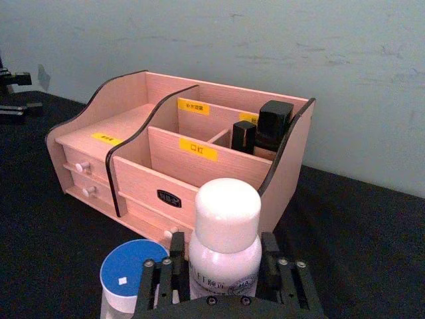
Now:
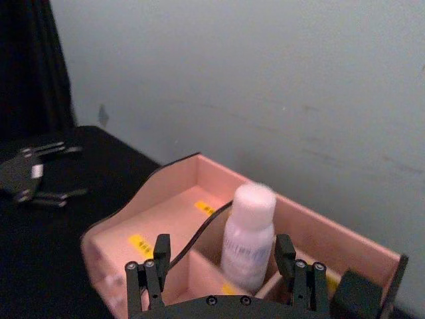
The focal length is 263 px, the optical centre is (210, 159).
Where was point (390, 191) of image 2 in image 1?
[303, 73]
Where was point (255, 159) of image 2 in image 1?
[198, 77]
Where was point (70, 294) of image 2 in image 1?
[42, 201]
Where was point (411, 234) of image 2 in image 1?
[322, 104]
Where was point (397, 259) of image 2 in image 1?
[306, 100]
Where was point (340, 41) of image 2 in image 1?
out of view
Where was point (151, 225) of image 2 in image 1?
[109, 127]
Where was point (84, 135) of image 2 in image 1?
[26, 98]
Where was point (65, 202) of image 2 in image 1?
[23, 112]
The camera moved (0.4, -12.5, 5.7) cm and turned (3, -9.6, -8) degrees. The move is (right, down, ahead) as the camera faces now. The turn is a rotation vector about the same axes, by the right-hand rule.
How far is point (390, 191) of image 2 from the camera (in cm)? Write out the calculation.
Match in image 1: (303, 73)
Lens distortion: small
Without the rotation = (303, 73) rotated by (-3, 9.6, 8) degrees = (365, 99)
Shift in y = 99 - 191 = -92 px
Pixels from centre = 99 - 159 = -60 px
Depth = (focal length · move down - pixels from centre · move ahead) / shift = (263 · (-12.5) - (-60) · 5.7) / (-92) = (-3287.5 - (-342)) / (-92) = -2945.5 / (-92) = 32.0 cm
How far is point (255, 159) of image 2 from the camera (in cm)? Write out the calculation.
Match in image 1: (198, 77)
Lens distortion: small
Without the rotation = (198, 77) rotated by (-3, 9.6, 8) degrees = (253, 93)
Shift in y = 93 - 159 = -66 px
Pixels from centre = 93 - 159 = -66 px
Depth = (focal length · move down - pixels from centre · move ahead) / shift = (263 · (-12.5) - (-66) · 5.7) / (-66) = (-3287.5 - (-376.2)) / (-66) = -2911.3 / (-66) = 44.1 cm
